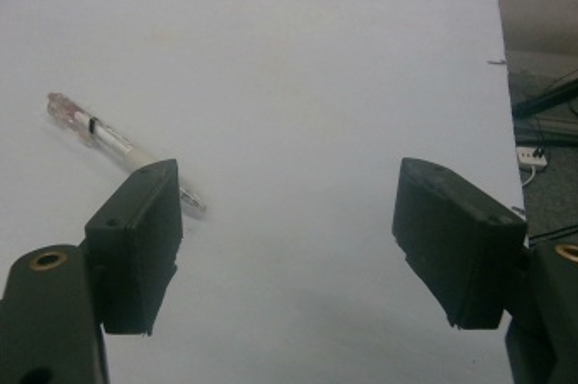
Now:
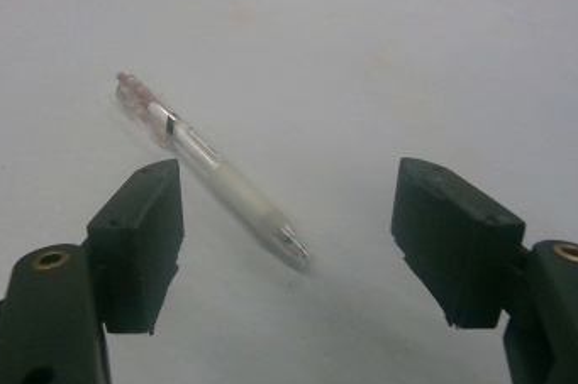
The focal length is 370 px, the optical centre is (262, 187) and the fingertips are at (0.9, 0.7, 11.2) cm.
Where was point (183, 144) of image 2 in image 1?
[104, 140]
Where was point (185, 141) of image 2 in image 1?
[105, 136]
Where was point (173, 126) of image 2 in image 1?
[94, 126]
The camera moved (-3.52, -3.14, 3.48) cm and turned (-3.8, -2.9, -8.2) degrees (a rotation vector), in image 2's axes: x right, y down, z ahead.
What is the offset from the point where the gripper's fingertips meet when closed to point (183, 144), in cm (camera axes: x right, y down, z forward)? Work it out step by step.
In image 1: (104, 140)
Lens distortion: small
With the camera's turn undone = (104, 140) rotated by (3.8, 2.9, 8.2) degrees = (134, 95)
Parallax in x = 134 − 183 = -49 px
Pixels from centre = 134 − 262 = -128 px
Depth = (focal length × move right − pixels from centre × move ahead) / parallax = (370 × (-3.52) − (-128) × 3.48) / (-49) = (-1302.4 − (-445.44)) / (-49) = -856.96 / (-49) = 17.5 cm
Right of the camera = (x − centre x) × depth / focal length = (183 − 262) × 17.5 / 370 = -3.7 cm
Down from the camera = (y − centre y) × depth / focal length = (144 − 187) × 17.5 / 370 = -2.0 cm
Offset = (right, down, depth) − fingertips = (-3.7, -2.0, 17.5) − (0.9, 0.7, 11.2) = (-4.6, -2.7, 6.3) cm
Would closing now pinch that exact spot? no
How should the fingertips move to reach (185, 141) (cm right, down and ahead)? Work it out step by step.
In image 1: (105, 136)
Lens distortion: small
With the camera's turn undone = (105, 136) rotated by (3.8, 2.9, 8.2) degrees = (135, 92)
Parallax in x = 135 − 185 = -50 px
Pixels from centre = 135 − 262 = -127 px
Depth = (focal length × move right − pixels from centre × move ahead) / parallax = (370 × (-3.52) − (-127) × 3.48) / (-50) = (-1302.4 − (-441.96)) / (-50) = -860.44 / (-50) = 17.2 cm
Right of the camera = (x − centre x) × depth / focal length = (185 − 262) × 17.2 / 370 = -3.6 cm
Down from the camera = (y − centre y) × depth / focal length = (141 − 187) × 17.2 / 370 = -2.1 cm
Offset = (right, down, depth) − fingertips = (-3.6, -2.1, 17.2) − (0.9, 0.7, 11.2) = (-4.5, -2.8, 6.0) cm
Would closing now pinch that exact spot? no
